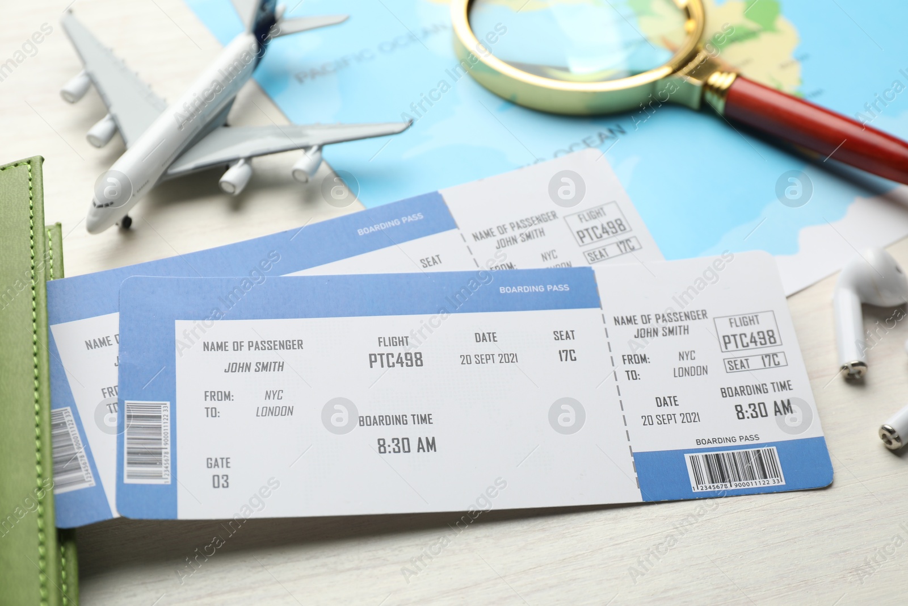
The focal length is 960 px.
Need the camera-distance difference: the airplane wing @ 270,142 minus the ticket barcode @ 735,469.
about 5.4 cm

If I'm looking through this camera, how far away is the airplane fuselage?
about 30.0 cm

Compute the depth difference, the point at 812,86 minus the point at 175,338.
about 7.6 cm

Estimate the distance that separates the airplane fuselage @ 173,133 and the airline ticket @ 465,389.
about 12.5 cm

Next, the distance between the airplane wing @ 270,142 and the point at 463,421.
about 11.7 cm

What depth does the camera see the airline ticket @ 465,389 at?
about 25.8 cm

